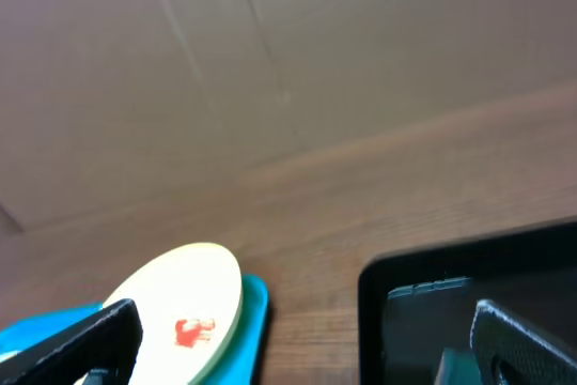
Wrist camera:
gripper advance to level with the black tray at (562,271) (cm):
13.7
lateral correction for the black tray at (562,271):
right
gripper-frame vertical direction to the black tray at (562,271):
down
